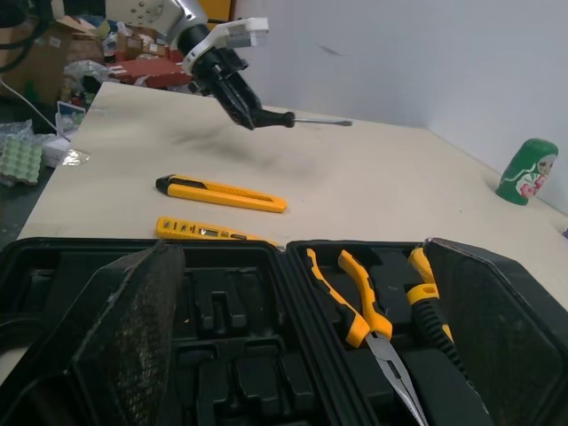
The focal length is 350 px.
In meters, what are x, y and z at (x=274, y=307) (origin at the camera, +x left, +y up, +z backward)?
(0.007, -0.066, -0.246)

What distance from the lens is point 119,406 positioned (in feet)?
0.191

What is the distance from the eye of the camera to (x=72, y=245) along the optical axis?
9.80 inches

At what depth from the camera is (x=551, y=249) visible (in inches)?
18.50

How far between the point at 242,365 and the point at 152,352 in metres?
0.142

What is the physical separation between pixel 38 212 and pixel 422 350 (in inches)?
13.03

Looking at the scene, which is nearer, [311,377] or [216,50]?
[311,377]

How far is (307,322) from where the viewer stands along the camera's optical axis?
0.232 m

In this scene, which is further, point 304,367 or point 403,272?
point 403,272

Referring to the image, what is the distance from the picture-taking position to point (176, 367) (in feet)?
0.645

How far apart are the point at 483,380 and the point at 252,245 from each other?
8.90 inches

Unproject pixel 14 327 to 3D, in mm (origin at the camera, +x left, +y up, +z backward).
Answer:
(150, -63, -191)

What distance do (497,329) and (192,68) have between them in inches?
17.29

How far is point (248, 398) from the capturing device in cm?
18.6

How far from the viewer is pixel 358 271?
28.8 centimetres

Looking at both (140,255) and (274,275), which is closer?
(140,255)

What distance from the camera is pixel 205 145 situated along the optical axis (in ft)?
1.615

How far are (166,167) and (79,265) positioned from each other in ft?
0.686

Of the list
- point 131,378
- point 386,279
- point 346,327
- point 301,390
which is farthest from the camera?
point 386,279

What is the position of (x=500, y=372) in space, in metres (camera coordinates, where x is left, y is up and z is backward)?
(-0.042, -0.031, -0.067)

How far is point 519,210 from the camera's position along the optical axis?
566mm

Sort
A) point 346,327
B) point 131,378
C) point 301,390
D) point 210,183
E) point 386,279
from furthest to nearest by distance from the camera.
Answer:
point 210,183, point 386,279, point 346,327, point 301,390, point 131,378

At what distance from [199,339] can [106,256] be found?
94 mm
